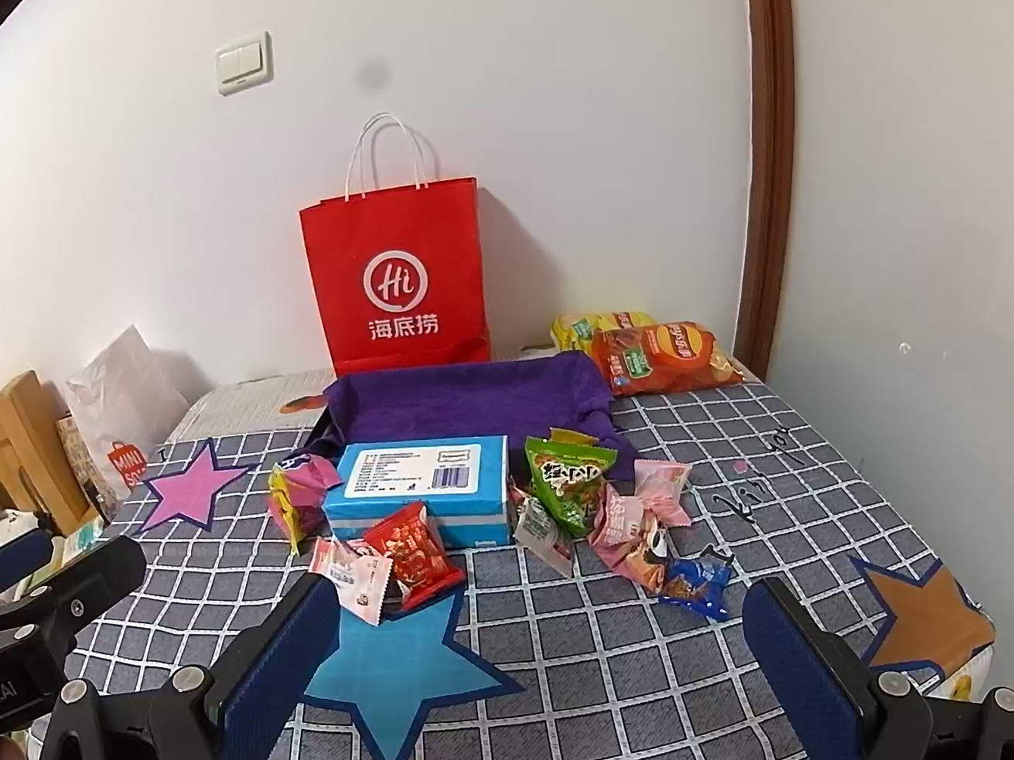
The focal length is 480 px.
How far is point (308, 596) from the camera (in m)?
0.091
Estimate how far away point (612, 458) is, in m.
0.392
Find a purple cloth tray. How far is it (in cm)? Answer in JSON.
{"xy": [455, 403], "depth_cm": 59.7}
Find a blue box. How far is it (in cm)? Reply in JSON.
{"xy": [425, 485], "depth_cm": 38.2}
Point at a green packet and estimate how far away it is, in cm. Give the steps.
Position in the image: (568, 489)
Edge pixels: (530, 470), (600, 493)
Size in the image = √((600 - 530)² + (493 - 470)²) = 74 px
Actual size ≈ 5.8 cm
Depth = focal length × actual size / size in the image = 480 × 5.8 / 74 = 37.6 cm
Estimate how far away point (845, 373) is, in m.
0.606
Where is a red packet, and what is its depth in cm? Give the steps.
Position in the image: (413, 550)
Edge pixels: (390, 515), (435, 596)
Size in the image = √((435 - 390)² + (596 - 515)²) = 93 px
Actual size ≈ 7.3 cm
Depth = focal length × actual size / size in the image = 480 × 7.3 / 93 = 37.7 cm
